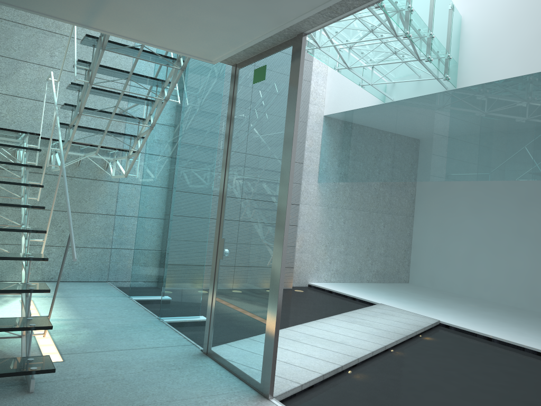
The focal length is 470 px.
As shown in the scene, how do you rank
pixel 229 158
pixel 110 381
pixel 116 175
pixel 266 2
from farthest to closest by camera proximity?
pixel 116 175 > pixel 229 158 > pixel 110 381 > pixel 266 2

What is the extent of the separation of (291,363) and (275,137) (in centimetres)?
156

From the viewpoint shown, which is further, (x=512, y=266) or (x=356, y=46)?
(x=512, y=266)

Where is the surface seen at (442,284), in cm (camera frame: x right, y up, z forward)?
(292, -166, 793)

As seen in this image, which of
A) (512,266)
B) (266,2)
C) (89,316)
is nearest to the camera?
(266,2)

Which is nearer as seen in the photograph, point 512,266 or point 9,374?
point 9,374

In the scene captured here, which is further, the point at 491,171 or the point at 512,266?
the point at 512,266

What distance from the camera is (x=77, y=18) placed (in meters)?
2.67

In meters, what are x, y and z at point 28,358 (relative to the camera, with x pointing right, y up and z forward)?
(-1.29, -0.92, 2.50)

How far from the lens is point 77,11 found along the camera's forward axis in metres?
2.57

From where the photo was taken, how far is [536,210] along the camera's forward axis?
6.75 metres

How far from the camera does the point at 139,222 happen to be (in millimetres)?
4840

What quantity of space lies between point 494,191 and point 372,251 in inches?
84.8

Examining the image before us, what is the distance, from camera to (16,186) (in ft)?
16.9

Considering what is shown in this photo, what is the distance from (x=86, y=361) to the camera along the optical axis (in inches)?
112

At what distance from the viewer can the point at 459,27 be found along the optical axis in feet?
17.7

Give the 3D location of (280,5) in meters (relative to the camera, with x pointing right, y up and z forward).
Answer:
(0.05, 0.87, 2.25)

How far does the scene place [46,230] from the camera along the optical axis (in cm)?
323

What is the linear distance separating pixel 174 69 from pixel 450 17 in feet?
10.2

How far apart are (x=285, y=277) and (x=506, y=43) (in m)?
4.11

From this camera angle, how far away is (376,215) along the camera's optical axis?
810 cm

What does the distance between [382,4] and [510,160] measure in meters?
2.28

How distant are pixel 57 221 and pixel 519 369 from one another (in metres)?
4.85
